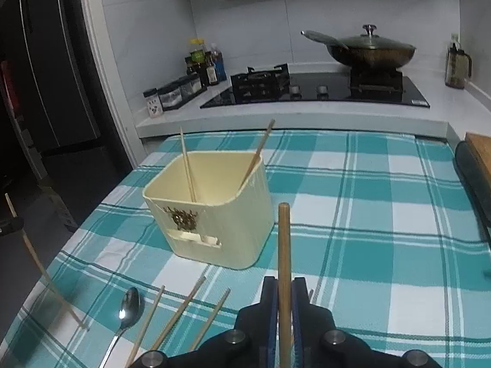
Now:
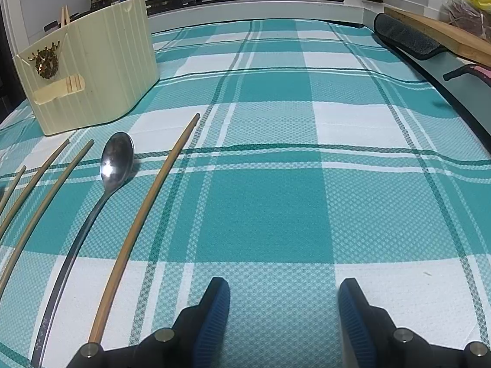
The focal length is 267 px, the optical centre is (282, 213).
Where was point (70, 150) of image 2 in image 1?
[209, 289]
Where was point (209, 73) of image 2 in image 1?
[317, 228]
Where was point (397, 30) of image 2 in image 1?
[474, 175]
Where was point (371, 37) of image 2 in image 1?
[451, 164]
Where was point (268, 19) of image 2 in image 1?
[362, 132]
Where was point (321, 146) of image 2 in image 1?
[388, 335]
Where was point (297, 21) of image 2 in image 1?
[389, 138]
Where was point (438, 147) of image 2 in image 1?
[466, 331]
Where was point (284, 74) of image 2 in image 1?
[375, 243]
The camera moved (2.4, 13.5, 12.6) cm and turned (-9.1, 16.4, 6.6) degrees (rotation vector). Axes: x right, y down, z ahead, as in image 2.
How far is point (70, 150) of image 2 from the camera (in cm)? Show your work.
Same point in image 1: (209, 289)
Lens distortion: too large to triangulate
Estimated depth ≈ 20.4 cm
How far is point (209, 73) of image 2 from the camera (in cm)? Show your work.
Same point in image 1: (317, 228)
Lens distortion: too large to triangulate
Estimated depth ≈ 29.5 cm
